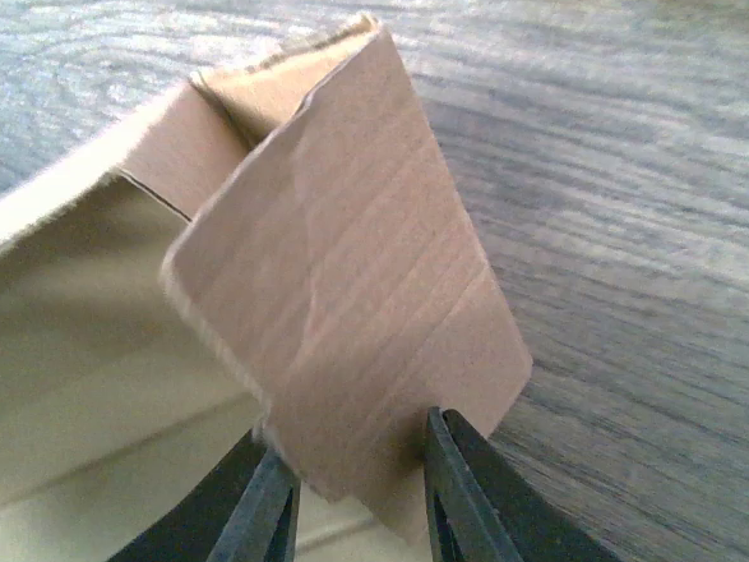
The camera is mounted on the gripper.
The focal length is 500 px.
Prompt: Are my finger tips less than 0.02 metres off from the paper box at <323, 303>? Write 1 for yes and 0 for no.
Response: 0

